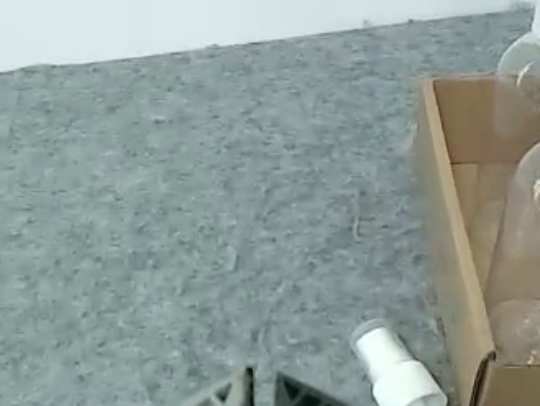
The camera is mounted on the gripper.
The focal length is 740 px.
[request] What's the range from the camera to the spot at pixel column 291, row 181? Use a full sentence.
[reply] The scene depth at the spot at pixel column 291, row 181 is 34.8cm.
[request] What's the range from the camera to the spot at pixel column 61, row 275? Use a full sentence.
[reply] The scene depth at the spot at pixel column 61, row 275 is 32.1cm.
[request] What's the range from the camera to the spot at pixel column 86, row 171? Use a full sentence.
[reply] The scene depth at the spot at pixel column 86, row 171 is 37.0cm.
[request] What's the range from the camera to the spot at pixel column 398, row 352? Use a full sentence.
[reply] The scene depth at the spot at pixel column 398, row 352 is 25.8cm.
[request] What's the range from the camera to the spot at pixel column 430, row 158? Use a full sentence.
[reply] The scene depth at the spot at pixel column 430, row 158 is 30.9cm.
